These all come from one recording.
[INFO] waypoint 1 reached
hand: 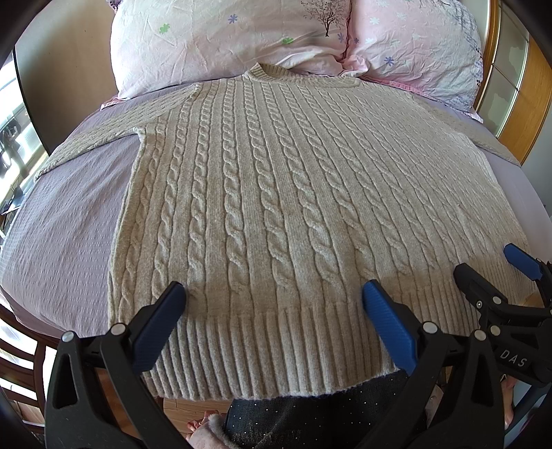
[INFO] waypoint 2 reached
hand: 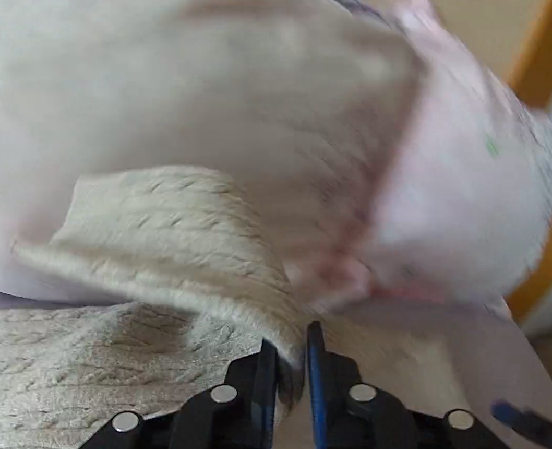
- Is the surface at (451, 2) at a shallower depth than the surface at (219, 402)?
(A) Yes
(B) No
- (B)
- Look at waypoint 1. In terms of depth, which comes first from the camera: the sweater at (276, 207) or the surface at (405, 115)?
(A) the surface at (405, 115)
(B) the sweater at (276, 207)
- (B)
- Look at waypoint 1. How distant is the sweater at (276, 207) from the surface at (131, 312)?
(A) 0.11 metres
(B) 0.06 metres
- (A)
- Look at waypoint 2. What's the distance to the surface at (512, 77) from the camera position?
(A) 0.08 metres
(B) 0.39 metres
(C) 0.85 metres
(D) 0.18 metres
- (B)
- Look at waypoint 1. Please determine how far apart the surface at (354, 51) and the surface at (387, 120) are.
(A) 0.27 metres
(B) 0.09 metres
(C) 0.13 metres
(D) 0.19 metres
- (A)
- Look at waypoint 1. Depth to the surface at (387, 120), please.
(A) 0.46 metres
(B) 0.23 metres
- (B)
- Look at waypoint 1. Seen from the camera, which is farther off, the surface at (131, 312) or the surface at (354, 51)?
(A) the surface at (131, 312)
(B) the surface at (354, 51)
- (B)
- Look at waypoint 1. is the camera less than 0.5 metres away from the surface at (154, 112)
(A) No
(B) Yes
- (B)
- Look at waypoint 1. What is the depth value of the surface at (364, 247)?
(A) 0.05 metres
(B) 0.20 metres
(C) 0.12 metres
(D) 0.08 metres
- (C)
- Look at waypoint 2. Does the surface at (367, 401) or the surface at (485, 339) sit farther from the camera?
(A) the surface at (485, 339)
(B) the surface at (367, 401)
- (A)
